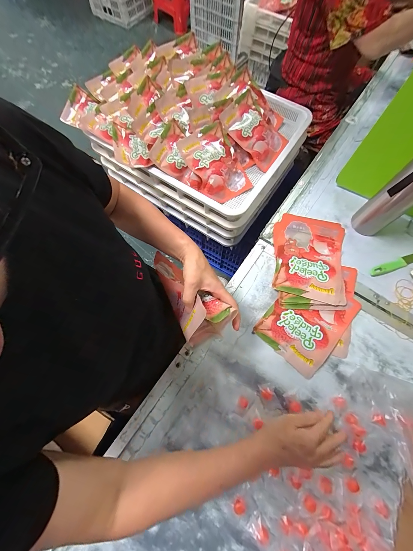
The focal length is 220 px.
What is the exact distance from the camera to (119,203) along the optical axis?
420mm

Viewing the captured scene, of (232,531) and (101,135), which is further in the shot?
(101,135)

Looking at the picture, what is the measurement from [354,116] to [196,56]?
567 mm

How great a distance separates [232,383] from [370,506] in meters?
0.30

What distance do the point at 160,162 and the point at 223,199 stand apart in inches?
8.15

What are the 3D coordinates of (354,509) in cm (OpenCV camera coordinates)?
(26.1, 41.4, 38.6)

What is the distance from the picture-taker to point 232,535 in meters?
0.38

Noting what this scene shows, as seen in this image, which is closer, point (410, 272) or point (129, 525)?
point (129, 525)

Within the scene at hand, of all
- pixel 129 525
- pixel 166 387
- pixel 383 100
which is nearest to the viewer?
pixel 129 525

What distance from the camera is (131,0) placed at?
68.62 inches

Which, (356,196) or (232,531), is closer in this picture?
(232,531)

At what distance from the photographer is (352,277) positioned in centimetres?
54.2

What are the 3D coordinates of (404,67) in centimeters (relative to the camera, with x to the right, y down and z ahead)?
(71.9, -75.6, 79.5)

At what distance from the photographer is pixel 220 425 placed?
440mm

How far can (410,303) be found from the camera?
52.4 centimetres

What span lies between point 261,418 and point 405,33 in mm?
986

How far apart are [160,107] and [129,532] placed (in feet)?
2.96

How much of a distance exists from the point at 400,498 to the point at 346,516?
0.11 m

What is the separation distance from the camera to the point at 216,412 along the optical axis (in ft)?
1.47

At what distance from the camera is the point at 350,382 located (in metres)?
0.47

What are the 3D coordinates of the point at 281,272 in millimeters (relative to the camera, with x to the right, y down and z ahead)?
(185, -8, 537)

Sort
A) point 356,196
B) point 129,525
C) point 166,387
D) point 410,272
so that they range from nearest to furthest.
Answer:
point 129,525 < point 166,387 < point 410,272 < point 356,196

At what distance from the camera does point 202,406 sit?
1.481 feet
